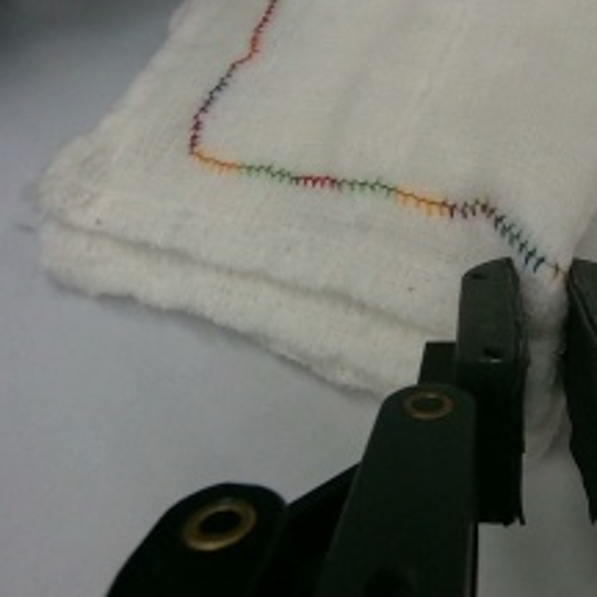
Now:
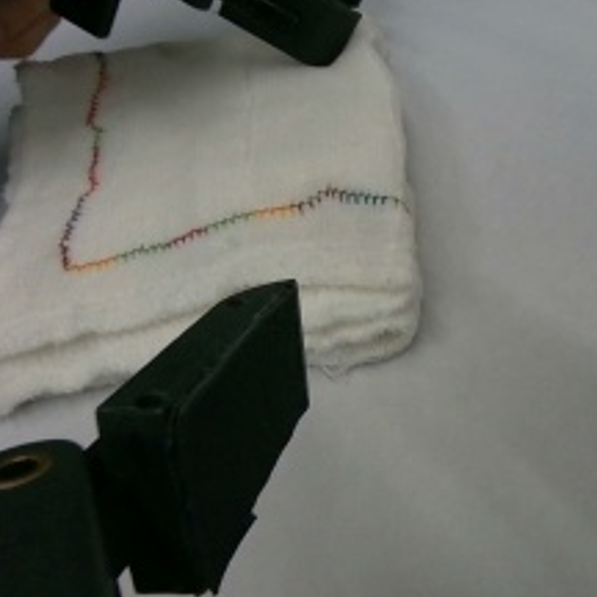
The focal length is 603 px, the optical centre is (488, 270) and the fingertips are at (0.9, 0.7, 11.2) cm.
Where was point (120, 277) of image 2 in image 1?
[236, 196]
